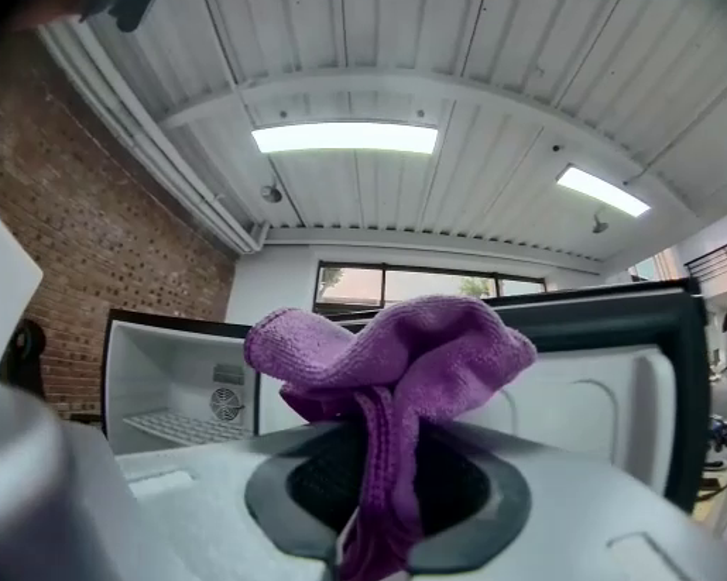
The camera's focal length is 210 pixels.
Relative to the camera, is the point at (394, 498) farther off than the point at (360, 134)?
no

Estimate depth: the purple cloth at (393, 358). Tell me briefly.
Estimated at 0.09 m.

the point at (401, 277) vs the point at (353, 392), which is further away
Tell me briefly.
I'd go with the point at (401, 277).

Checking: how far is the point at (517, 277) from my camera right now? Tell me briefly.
The camera is 2.72 m from the point at (517, 277).

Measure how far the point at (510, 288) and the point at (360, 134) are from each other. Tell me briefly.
Close to 2.76 m.

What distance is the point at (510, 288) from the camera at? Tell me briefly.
It's about 2.67 m away.

